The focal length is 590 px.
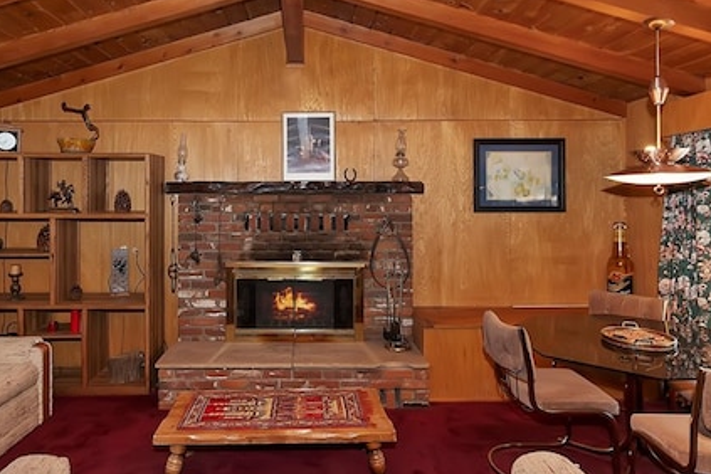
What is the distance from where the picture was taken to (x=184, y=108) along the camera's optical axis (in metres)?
4.91

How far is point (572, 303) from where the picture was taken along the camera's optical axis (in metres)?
5.30

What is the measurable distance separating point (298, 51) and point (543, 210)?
2.49 metres

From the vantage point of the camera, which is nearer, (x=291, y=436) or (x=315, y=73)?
(x=291, y=436)

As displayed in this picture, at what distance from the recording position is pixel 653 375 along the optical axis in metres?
2.64

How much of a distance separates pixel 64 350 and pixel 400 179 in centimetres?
322

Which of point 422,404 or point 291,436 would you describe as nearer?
point 291,436

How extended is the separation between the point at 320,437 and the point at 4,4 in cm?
270

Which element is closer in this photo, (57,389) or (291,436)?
(291,436)

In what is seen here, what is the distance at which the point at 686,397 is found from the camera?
12.6 feet

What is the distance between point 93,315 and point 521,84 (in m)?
4.03

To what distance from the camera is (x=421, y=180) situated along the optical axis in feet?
16.7

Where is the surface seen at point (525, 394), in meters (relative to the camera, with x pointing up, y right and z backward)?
(-0.83, 0.90, -3.32)

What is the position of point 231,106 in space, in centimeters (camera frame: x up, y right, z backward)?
(111, -107, -493)

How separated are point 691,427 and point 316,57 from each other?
3.72 m

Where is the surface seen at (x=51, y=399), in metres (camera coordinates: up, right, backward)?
(-1.13, -2.13, -4.09)

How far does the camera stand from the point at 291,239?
4932 millimetres

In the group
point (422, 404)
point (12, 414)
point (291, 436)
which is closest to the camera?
point (291, 436)

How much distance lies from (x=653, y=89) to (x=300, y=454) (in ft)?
9.13

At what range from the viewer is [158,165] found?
4.81 metres

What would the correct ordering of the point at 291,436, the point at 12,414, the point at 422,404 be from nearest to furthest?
the point at 291,436 < the point at 12,414 < the point at 422,404

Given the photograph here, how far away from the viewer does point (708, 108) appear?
3.99 meters

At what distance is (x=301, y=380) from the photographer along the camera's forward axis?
433 cm
